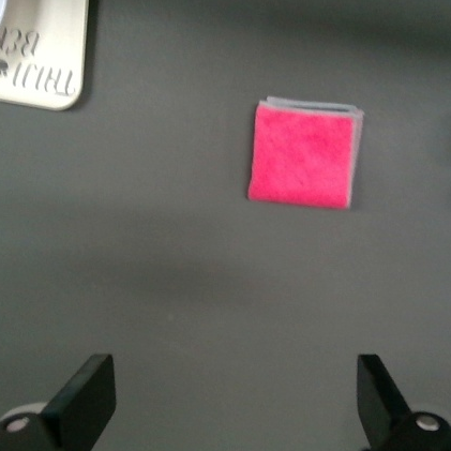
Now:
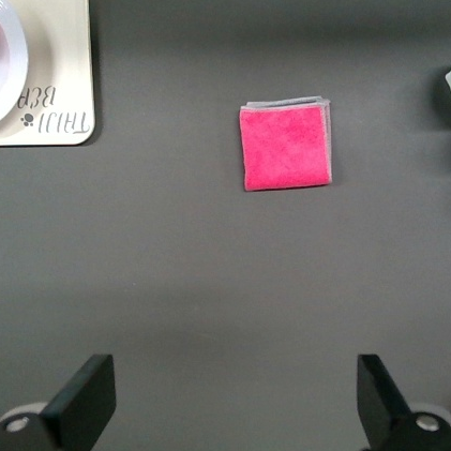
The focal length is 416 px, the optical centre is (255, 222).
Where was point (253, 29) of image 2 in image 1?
[290, 9]
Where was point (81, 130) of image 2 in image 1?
[65, 92]
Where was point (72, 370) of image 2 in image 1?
[22, 358]
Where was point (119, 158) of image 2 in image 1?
[106, 133]
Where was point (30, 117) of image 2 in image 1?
[4, 64]
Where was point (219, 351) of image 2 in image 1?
[188, 366]
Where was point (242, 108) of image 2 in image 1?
[261, 103]
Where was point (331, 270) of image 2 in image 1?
[327, 302]
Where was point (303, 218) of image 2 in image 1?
[308, 240]
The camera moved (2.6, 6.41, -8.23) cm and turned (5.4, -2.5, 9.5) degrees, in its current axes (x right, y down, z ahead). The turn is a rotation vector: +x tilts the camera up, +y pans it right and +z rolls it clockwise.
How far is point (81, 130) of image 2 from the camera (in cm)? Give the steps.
Match in image 1: (65, 92)
Lens distortion: small
With the camera's turn undone = (65, 92) rotated by (-5.4, 2.5, -9.5) degrees = (75, 166)
Disparity in y = 166 - 130 = 36 px
Pixels from centre = 166 - 222 = -56 px
Depth = (focal length * move down - pixels from centre * move ahead) / disparity = (416 * 6.41 - (-56) * (-8.23)) / 36 = (2666.56 - 460.88) / 36 = 2205.68 / 36 = 61.3 cm
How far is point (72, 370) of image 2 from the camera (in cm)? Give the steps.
Match in image 1: (22, 358)
Lens distortion: small
With the camera's turn undone = (22, 358) rotated by (-5.4, 2.5, -9.5) degrees = (66, 436)
Disparity in y = 436 - 370 = 66 px
Pixels from centre = 436 - 222 = 214 px
Depth = (focal length * move down - pixels from centre * move ahead) / disparity = (416 * 6.41 - 214 * (-8.23)) / 66 = (2666.56 - (-1761.22)) / 66 = 4427.78 / 66 = 67.1 cm
